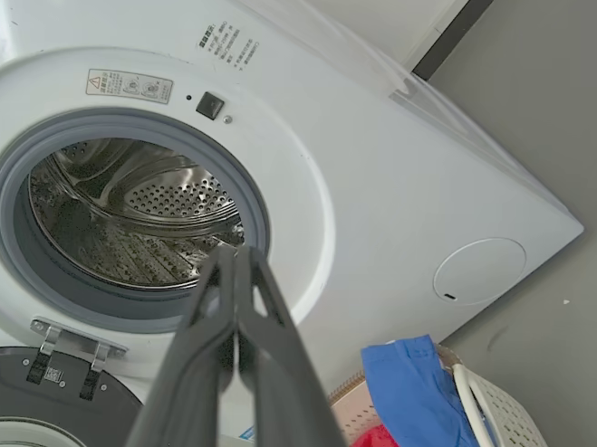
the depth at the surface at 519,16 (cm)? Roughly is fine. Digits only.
89
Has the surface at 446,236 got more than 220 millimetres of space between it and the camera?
yes
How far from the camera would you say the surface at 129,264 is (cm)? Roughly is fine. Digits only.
87
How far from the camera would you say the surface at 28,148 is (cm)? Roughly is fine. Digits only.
44
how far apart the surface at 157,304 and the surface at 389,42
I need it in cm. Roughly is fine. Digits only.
75
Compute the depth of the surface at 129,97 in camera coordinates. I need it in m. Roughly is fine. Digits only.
0.43
